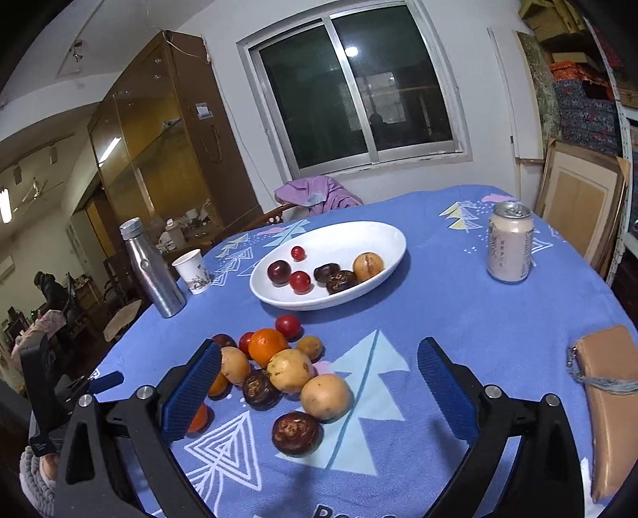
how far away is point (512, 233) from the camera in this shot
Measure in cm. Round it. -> 22 cm, roughly.
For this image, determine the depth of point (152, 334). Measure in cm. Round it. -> Point (152, 334) sits about 40 cm away.
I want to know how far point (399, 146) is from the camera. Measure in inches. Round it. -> The depth is 52 in.
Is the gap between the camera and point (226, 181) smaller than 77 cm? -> no
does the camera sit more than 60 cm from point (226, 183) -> yes
